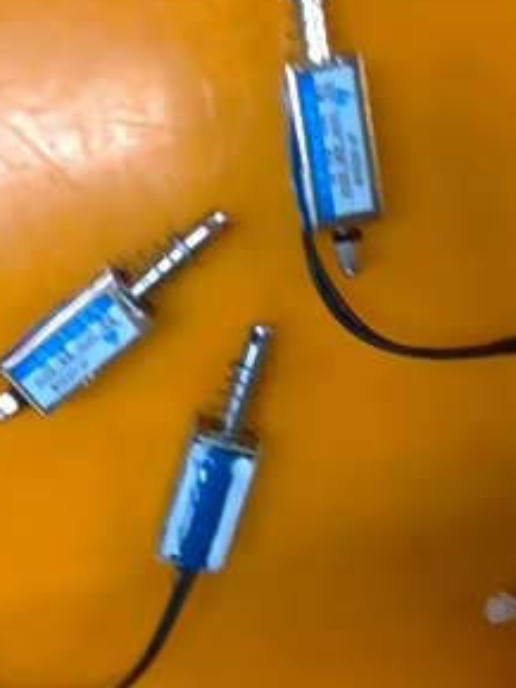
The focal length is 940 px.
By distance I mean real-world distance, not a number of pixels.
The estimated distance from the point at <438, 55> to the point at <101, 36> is 6.6 centimeters.
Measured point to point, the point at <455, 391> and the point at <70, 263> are 8.6 centimeters apart.
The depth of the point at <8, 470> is 20.2 centimeters.
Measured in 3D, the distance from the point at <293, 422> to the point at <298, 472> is 1.1 centimeters.
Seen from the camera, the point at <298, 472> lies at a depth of 20.5 centimeters.
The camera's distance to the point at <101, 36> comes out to 18.7 centimeters.
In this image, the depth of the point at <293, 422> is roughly 20.3 centimeters.
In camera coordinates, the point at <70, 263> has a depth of 19.4 centimeters.
